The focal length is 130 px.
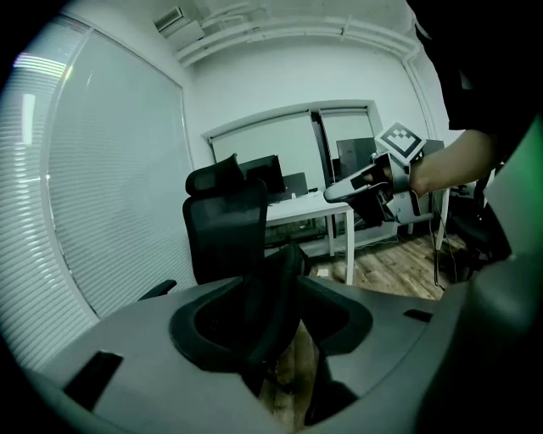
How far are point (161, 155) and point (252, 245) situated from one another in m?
1.078

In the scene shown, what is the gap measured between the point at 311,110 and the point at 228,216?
1.789m

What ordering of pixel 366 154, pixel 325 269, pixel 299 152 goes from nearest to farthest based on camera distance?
pixel 366 154
pixel 325 269
pixel 299 152

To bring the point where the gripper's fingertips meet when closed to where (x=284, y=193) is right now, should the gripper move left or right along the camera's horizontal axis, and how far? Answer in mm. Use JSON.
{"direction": "right", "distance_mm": 142}

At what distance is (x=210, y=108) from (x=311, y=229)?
2365 mm

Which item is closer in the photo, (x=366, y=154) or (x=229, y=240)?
(x=229, y=240)

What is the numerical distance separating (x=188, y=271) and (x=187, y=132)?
4.811 feet

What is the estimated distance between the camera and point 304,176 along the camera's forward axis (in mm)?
1373

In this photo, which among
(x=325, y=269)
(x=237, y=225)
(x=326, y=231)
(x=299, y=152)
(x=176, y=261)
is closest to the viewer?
(x=237, y=225)

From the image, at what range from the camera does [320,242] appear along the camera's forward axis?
1749 millimetres

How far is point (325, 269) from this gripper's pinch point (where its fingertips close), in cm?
149.6

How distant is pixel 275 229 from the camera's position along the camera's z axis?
227.3 cm

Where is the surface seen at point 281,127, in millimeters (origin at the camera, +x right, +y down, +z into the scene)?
(128, -1147, 1474)

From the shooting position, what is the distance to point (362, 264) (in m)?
1.209

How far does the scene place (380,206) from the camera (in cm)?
18.8

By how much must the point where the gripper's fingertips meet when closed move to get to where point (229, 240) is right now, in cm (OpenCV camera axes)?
(-21.4, 7.0, 49.6)

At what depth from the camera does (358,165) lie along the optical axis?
43.59 inches

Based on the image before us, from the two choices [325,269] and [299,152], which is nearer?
[325,269]

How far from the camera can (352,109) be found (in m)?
1.314

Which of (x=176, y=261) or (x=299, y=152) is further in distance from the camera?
(x=299, y=152)

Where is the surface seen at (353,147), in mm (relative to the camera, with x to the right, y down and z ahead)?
(808, -668, 1052)

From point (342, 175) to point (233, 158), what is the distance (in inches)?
43.28

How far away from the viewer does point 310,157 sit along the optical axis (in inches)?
60.63

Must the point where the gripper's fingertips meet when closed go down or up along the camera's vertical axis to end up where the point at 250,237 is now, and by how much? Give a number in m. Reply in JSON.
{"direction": "down", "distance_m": 0.049}

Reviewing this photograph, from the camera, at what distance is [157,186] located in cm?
77.2

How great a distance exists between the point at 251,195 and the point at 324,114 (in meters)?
1.735

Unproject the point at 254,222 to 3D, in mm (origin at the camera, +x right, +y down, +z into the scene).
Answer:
(-74, 32, 567)
